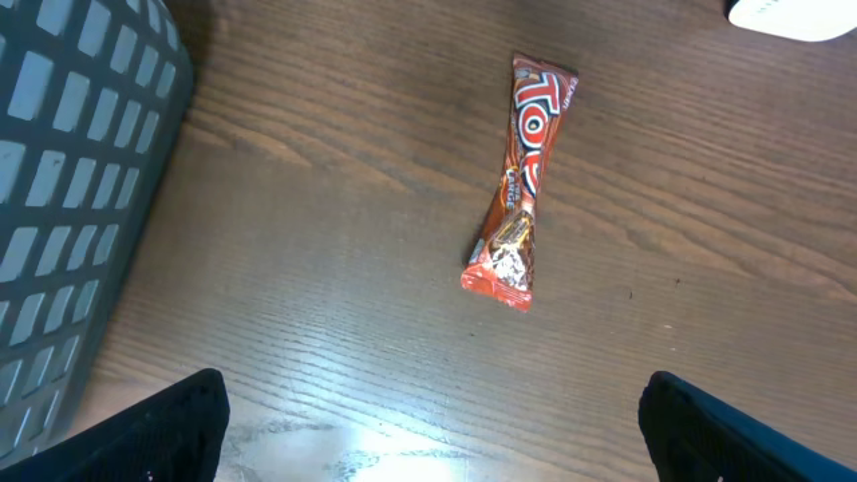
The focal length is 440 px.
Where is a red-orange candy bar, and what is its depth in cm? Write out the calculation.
Pixel: (498, 272)
Endpoints: (494, 297), (549, 65)
Span in pixels = sqrt((549 - 494)^2 + (297 - 65)^2) = 238 px
Actual span ≈ 16.9 cm
Distance = focal length * actual span / span in pixels = 440 * 16.9 / 238 = 31.2 cm
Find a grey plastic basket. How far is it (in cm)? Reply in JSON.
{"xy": [94, 54], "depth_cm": 19.8}
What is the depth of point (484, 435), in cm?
32.8
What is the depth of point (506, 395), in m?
0.328
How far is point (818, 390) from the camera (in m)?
0.337
